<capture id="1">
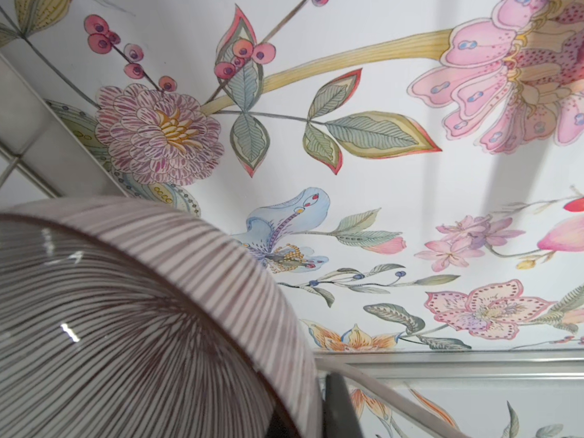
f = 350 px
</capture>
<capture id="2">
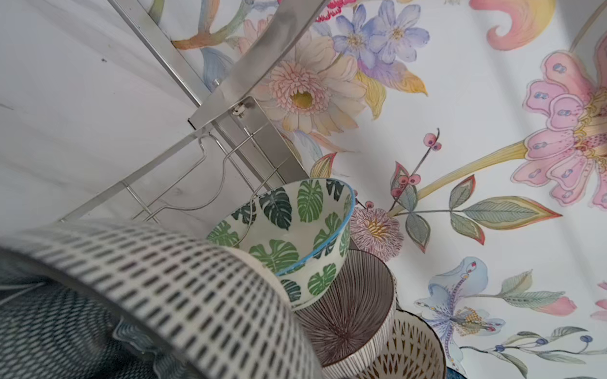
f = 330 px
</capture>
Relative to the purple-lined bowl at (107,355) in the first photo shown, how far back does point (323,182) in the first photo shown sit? 160 millimeters
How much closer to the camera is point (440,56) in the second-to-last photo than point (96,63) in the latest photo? 93 millimeters
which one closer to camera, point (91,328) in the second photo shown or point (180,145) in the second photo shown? point (91,328) in the second photo shown
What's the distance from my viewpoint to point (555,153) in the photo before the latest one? 237 millimeters
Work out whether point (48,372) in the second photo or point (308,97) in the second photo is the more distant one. point (308,97) in the second photo
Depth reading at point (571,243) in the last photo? 312 millimeters
